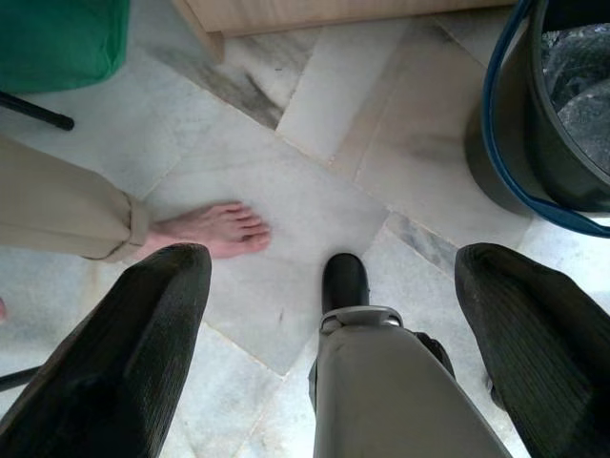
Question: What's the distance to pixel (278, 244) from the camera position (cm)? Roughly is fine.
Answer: 62 cm

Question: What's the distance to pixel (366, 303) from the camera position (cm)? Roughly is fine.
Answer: 58 cm

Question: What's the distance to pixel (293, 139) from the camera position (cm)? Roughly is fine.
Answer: 63 cm

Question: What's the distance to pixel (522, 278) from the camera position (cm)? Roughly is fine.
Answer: 7 cm

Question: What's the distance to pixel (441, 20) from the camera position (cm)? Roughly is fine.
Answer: 62 cm

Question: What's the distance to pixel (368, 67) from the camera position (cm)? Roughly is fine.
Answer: 63 cm

